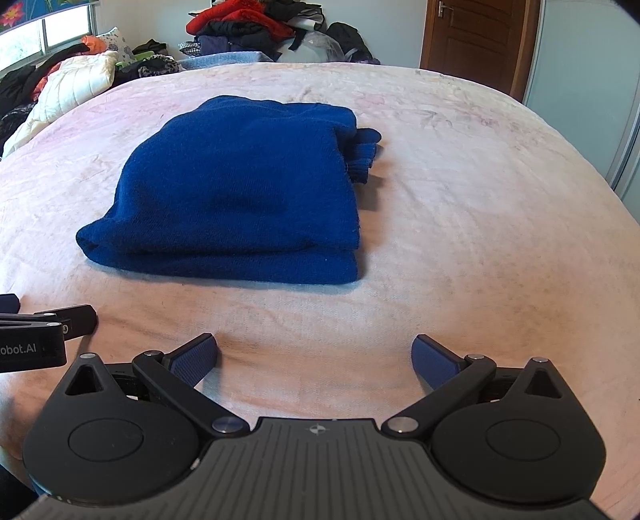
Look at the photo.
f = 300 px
Question: Find the real distance, not the image one, between the ribbed cuff at column 362, row 154 and the surface at column 559, row 303. I need it in cm. Round it.
Answer: roughly 19 cm

Question: How distant is the surface at column 368, row 357 from the brown door at column 475, row 40, in cm? Round it.
Answer: roughly 263 cm

Question: How far do you reckon the surface at column 324, row 251 is from the surface at column 429, row 451, in cm? Round it.
Answer: roughly 13 cm

Question: Is the surface at column 368, row 357 out past 20 cm from the camera? True or false?
Answer: false

Question: Report the depth value at the brown door at column 475, row 40. I need it in cm. Round it.
Answer: roughly 158 cm

